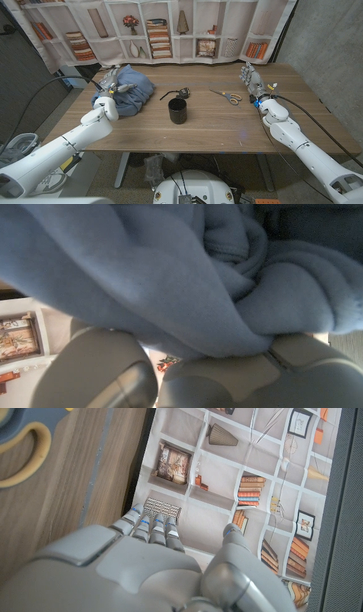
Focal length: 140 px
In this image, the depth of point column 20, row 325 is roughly 17 inches.
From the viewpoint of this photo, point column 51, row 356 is 18 inches away.
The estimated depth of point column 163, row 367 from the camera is 20 inches.
